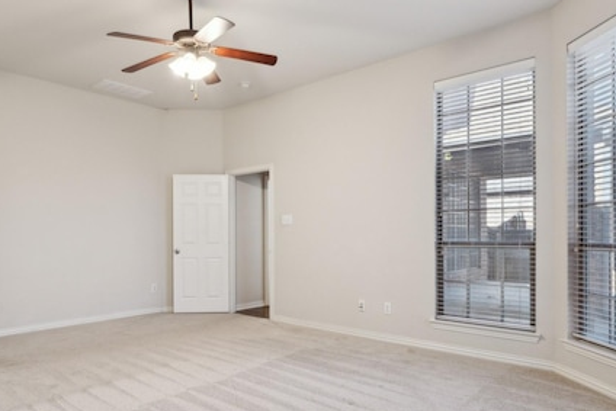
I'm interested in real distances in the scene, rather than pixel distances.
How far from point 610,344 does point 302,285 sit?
309 cm

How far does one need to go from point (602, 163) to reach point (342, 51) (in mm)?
2471

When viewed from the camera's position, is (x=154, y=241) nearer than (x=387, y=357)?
No

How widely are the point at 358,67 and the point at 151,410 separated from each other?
398 centimetres

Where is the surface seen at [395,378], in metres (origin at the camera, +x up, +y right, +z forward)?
(-1.36, 0.68, 3.35)

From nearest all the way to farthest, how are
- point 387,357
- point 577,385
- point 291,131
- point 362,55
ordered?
point 577,385
point 387,357
point 362,55
point 291,131

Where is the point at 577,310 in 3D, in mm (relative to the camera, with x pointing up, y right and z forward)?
(-834, 2098, 3535)

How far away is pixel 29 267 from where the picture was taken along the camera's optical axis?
4.79 m

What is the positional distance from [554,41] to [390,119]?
4.93 ft

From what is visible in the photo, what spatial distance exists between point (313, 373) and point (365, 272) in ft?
5.31

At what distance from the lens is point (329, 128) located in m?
5.21

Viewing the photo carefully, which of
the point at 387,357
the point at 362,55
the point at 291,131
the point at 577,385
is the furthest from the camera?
the point at 291,131

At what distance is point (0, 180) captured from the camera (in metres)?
4.63

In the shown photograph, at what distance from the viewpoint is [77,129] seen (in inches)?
211

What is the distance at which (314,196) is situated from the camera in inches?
209

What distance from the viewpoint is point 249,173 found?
611 cm

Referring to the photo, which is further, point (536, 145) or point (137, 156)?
point (137, 156)

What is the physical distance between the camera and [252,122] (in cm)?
606

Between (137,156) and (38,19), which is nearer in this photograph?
(38,19)

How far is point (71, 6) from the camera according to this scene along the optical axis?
3.46 m

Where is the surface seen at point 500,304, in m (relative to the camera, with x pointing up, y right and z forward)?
(-0.90, 1.71, 3.98)

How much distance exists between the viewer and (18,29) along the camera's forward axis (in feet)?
12.4

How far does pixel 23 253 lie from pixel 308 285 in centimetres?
338
